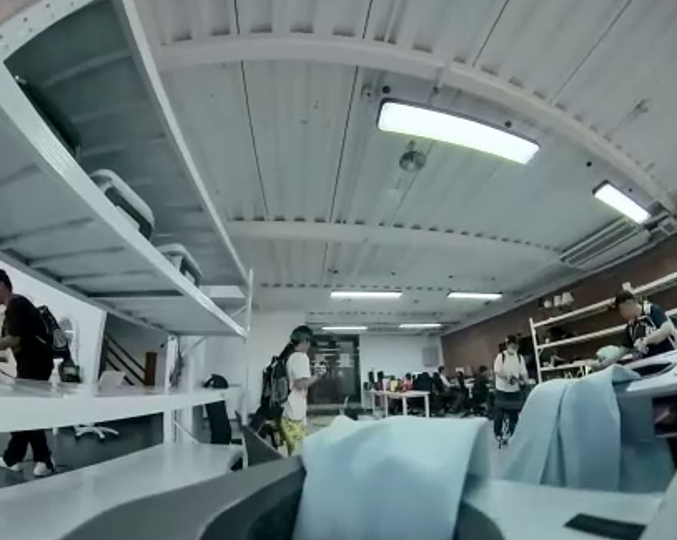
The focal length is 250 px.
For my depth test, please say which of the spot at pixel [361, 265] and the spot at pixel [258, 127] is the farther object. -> The spot at pixel [361, 265]
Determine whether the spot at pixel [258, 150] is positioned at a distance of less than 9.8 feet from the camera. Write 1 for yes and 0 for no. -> 1
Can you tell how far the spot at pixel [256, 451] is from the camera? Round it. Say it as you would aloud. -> Four feet
